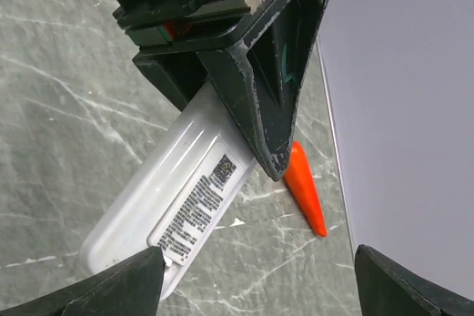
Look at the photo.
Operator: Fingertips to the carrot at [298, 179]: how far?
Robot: ~41.3 cm
